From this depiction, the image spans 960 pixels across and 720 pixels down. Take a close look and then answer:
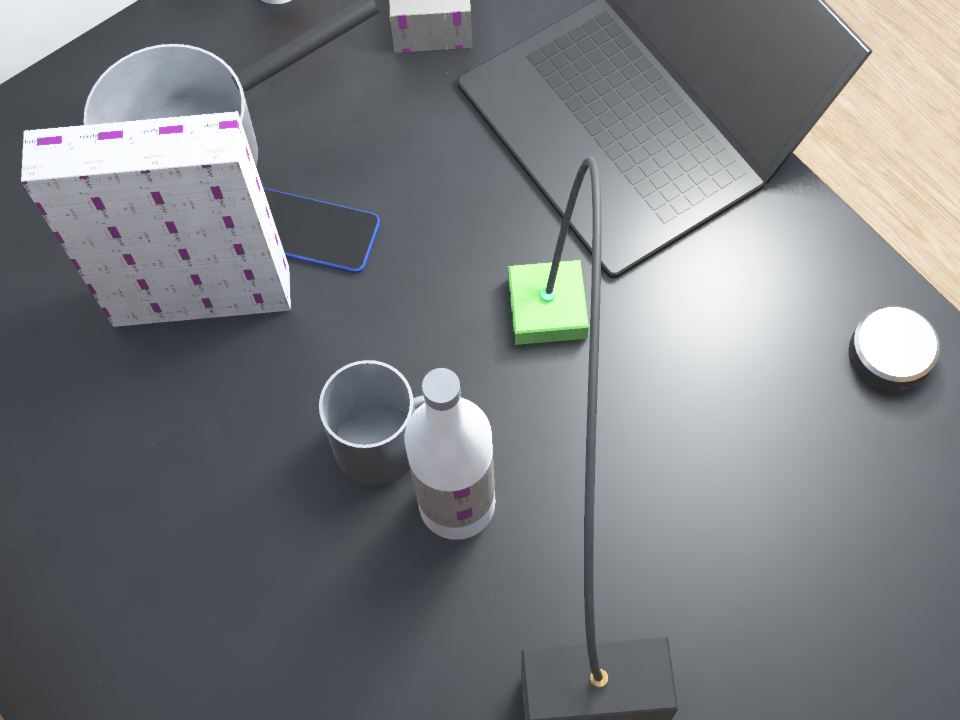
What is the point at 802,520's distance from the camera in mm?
1347

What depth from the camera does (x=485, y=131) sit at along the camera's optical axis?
5.047 ft

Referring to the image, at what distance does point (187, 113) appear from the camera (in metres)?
1.55

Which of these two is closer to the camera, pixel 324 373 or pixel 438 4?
pixel 324 373

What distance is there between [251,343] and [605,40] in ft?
1.75

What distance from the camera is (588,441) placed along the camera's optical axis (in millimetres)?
1087

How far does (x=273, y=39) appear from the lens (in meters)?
1.60

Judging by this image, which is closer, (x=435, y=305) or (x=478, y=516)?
(x=478, y=516)

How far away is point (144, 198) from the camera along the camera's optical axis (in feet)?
4.02

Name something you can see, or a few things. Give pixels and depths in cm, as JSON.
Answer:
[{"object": "box", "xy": [161, 216], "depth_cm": 125.6}, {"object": "mug", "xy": [368, 418], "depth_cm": 139.8}]

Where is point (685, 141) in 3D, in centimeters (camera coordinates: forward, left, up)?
(151.1, -22.6, 24.0)

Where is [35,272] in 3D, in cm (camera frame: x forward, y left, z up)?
(148.1, 47.9, 9.4)

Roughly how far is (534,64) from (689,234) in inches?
10.63

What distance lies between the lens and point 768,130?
1.47 m

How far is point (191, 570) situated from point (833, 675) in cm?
62.2

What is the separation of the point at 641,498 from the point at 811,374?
0.731 feet

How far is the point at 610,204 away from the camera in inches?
58.36

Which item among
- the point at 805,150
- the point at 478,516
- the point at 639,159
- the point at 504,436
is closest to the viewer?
the point at 478,516
